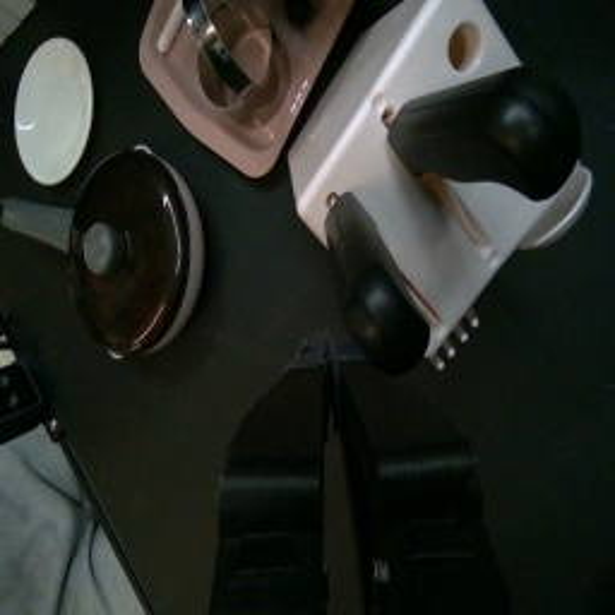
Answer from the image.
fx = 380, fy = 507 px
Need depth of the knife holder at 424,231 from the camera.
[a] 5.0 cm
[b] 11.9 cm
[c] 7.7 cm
b
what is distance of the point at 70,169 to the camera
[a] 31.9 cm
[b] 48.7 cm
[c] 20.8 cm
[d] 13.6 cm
a
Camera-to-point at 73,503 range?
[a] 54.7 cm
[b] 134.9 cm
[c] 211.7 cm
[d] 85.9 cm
a
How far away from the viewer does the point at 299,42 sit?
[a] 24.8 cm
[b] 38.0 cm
a
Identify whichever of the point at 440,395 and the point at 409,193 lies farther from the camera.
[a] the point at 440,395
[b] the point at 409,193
a
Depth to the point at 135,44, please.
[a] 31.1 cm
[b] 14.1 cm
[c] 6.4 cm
a
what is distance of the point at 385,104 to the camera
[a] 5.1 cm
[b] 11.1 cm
b
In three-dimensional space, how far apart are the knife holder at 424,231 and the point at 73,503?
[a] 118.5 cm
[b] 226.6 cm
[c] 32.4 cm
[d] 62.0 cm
d
